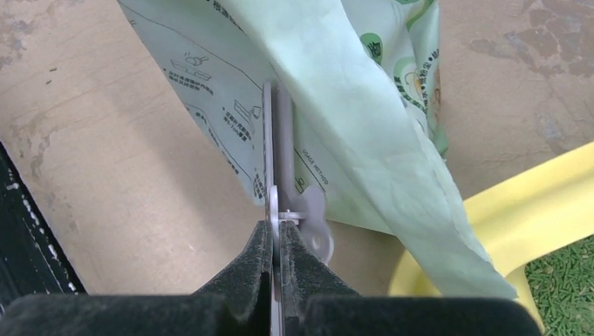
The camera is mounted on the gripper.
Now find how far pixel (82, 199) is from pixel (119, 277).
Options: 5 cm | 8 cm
8 cm
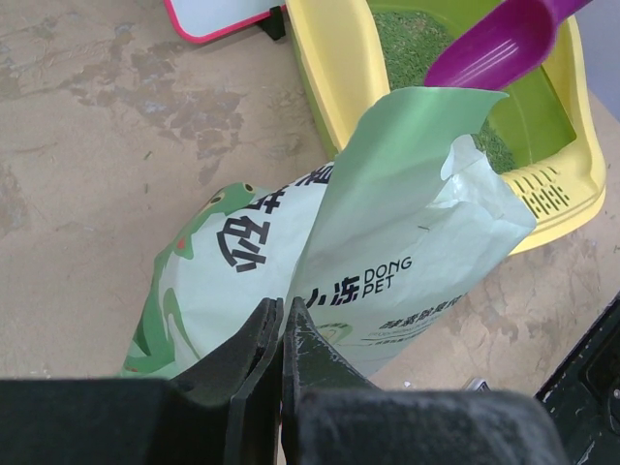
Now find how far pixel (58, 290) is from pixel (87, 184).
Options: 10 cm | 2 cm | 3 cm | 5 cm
10 cm
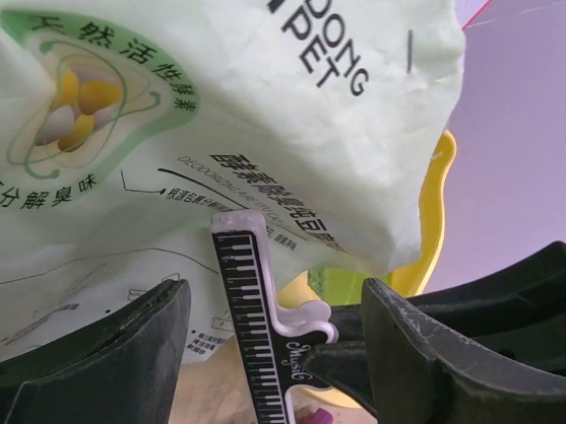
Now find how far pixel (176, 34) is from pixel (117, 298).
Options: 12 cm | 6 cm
12 cm
